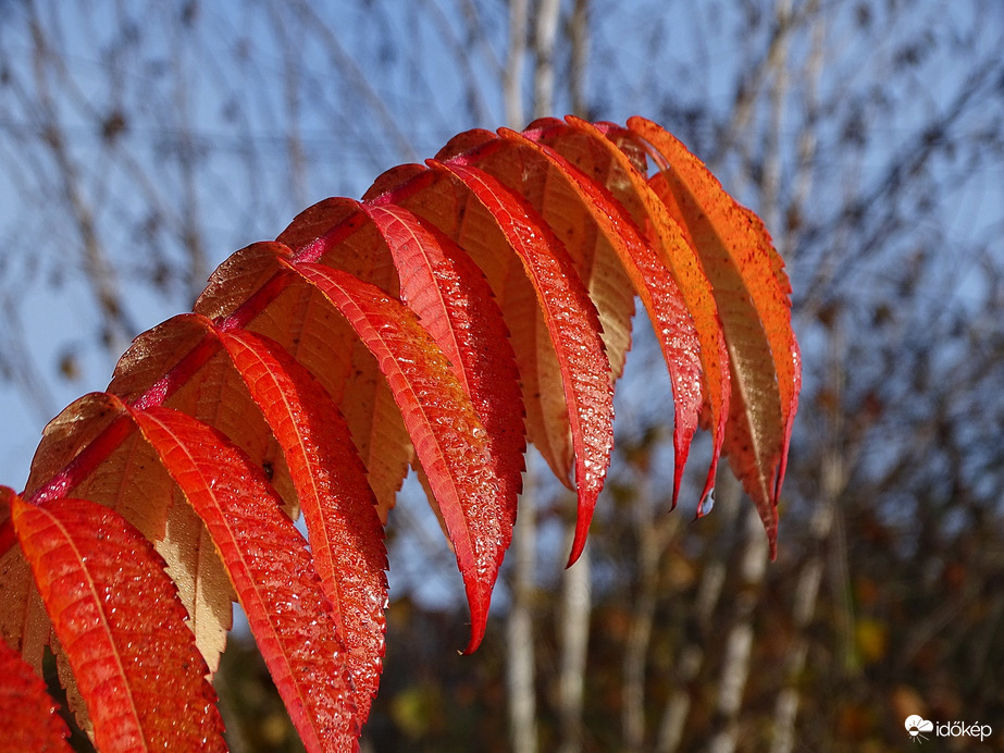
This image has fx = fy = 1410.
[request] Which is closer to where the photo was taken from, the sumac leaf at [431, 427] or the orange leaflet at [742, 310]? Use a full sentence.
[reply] In this photo, of the sumac leaf at [431, 427] and the orange leaflet at [742, 310], the one closer to the camera is the sumac leaf.
